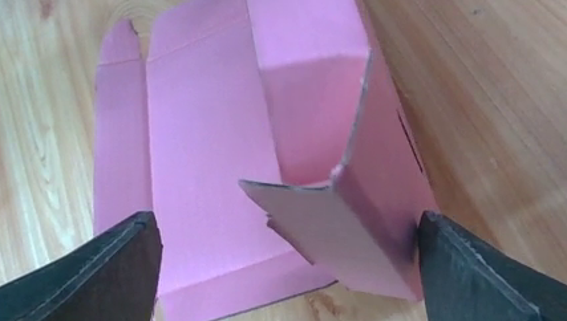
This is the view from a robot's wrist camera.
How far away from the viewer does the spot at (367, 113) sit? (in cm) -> 12.0
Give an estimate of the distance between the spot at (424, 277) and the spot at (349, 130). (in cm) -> 4.6
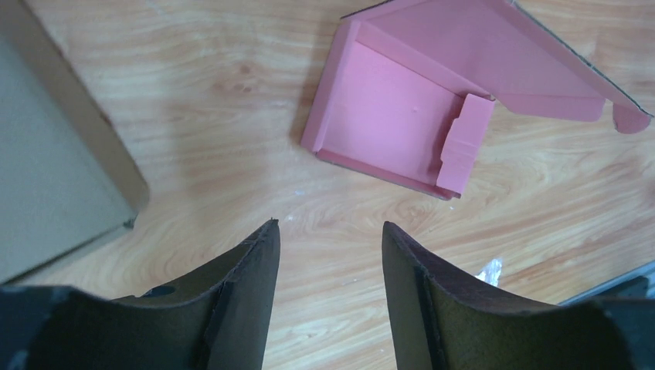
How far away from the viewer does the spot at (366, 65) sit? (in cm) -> 22.8
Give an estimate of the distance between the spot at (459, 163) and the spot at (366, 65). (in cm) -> 10.1
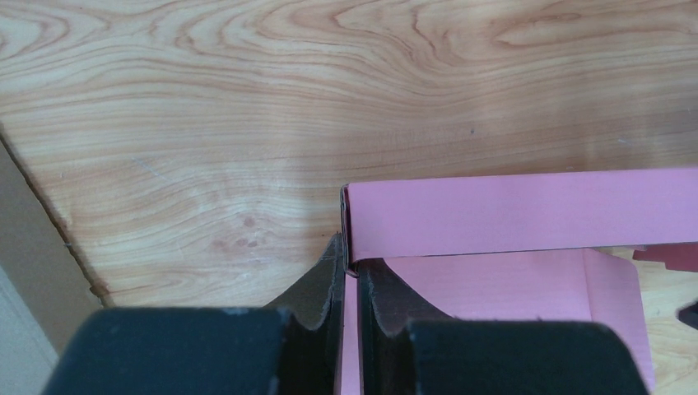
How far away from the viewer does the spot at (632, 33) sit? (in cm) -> 18.7
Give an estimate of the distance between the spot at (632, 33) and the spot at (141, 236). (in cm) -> 27.5
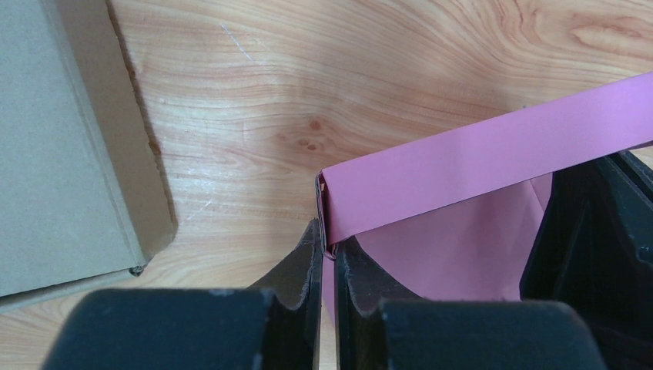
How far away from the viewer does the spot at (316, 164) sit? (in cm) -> 17.7
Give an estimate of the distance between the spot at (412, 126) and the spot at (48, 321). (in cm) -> 21.6
